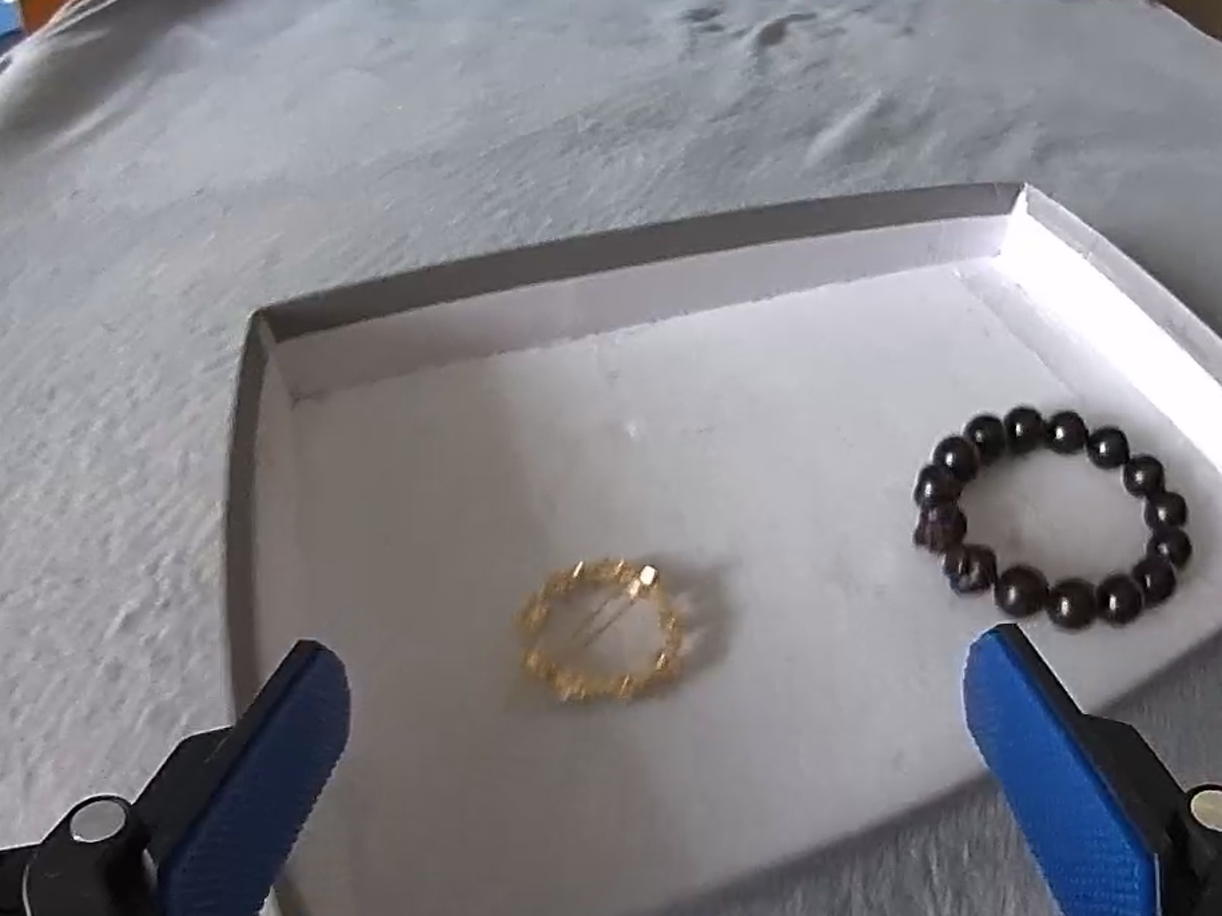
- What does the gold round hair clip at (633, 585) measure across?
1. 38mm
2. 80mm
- 1
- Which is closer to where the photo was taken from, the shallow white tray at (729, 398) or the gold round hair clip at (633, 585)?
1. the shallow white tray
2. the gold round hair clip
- 2
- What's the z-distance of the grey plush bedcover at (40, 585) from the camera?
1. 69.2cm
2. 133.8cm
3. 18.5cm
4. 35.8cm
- 3
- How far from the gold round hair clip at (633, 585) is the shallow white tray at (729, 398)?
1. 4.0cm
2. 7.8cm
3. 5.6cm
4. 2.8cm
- 2
